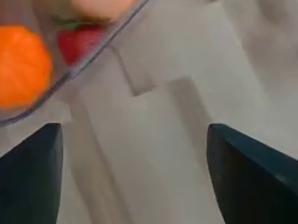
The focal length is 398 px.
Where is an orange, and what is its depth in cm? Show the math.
Pixel: (10, 66)
Edges: (10, 26), (10, 110)
Size in the image = 110 - 26 = 84 px
True size ≈ 5.1 cm
Distance = focal length · true size / size in the image = 398 · 5.1 / 84 = 24.2 cm
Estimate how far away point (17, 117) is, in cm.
26.7
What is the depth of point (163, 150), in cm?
26.5
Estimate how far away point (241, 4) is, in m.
0.292
